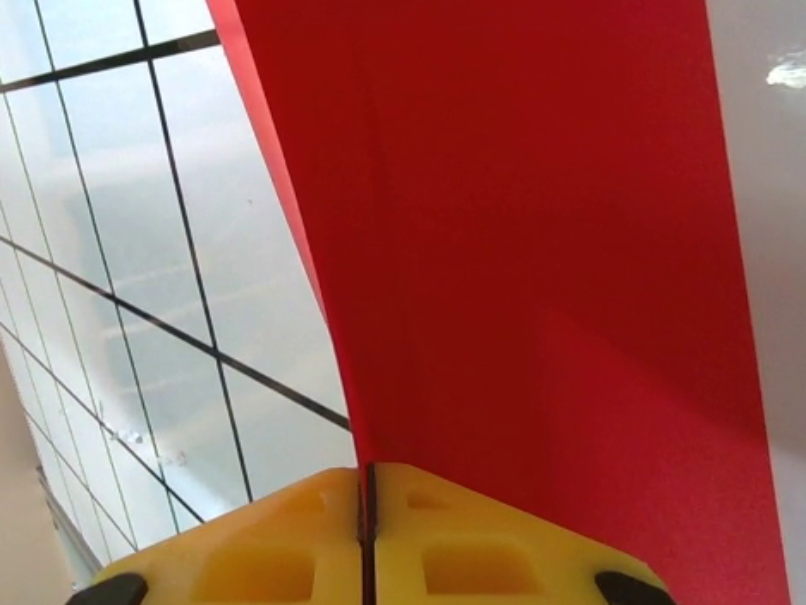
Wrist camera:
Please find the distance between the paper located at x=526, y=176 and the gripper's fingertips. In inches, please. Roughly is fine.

2 inches.

